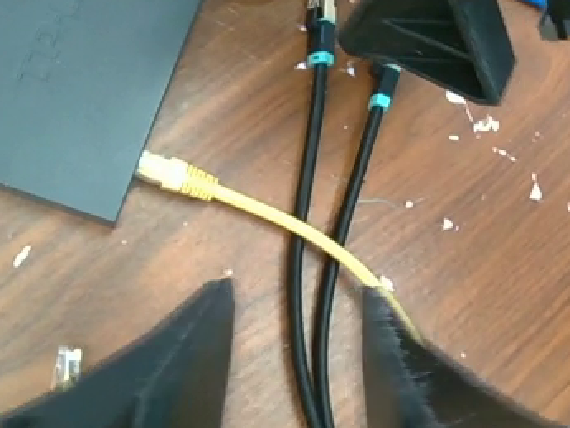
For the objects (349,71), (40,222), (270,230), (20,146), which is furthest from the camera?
(349,71)

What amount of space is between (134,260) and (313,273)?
8.1 centimetres

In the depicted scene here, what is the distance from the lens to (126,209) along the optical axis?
11.15 inches

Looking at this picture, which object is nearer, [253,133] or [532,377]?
[253,133]

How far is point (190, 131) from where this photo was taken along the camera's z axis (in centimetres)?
29.5

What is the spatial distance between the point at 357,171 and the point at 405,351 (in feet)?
0.689

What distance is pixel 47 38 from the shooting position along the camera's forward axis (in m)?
0.259

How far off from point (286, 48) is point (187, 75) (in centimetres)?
5.1

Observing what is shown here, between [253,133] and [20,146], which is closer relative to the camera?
[20,146]

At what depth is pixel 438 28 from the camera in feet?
0.738

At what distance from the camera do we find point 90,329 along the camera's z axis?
0.898 feet

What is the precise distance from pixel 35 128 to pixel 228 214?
0.088 meters

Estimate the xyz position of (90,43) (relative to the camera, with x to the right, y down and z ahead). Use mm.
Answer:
(-78, -69, 263)

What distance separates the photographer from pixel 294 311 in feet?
0.955

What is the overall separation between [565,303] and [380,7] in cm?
20.1

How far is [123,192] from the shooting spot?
0.851 feet

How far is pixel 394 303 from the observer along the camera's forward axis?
12.03 inches

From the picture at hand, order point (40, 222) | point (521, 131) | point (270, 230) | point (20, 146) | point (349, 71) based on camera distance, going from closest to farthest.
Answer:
point (20, 146) → point (40, 222) → point (270, 230) → point (349, 71) → point (521, 131)

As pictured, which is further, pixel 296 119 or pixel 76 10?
pixel 296 119

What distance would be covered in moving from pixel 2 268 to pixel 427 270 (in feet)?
0.628

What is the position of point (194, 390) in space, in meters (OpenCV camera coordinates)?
(-0.012, 0.023, 0.088)

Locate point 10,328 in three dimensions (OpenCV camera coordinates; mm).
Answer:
(-109, 45, 266)

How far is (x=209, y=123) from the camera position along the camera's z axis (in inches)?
11.72
